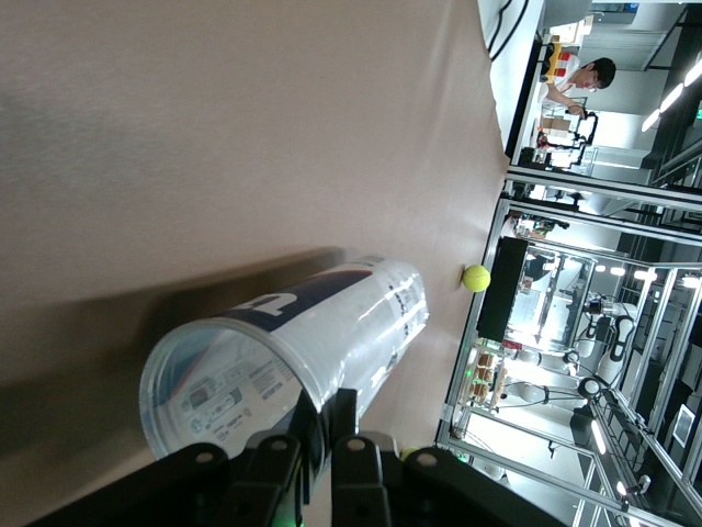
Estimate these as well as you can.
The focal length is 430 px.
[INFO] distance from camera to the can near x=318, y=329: 16 cm.
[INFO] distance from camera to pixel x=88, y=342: 15 cm.
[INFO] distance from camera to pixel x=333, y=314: 18 cm.
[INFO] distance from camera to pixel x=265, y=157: 22 cm.
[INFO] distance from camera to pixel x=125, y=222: 15 cm.
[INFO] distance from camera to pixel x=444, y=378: 124 cm.
